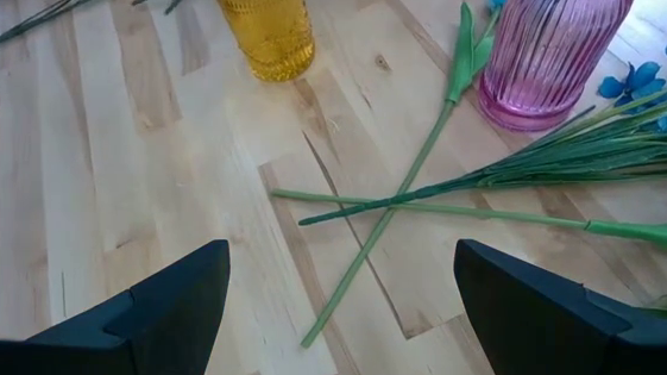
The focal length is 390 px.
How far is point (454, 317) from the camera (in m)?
0.22
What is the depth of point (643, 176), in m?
0.24
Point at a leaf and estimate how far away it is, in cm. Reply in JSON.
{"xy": [461, 74], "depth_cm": 28.6}
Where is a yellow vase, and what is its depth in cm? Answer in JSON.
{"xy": [263, 6], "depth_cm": 27.0}
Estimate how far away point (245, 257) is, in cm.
26.6
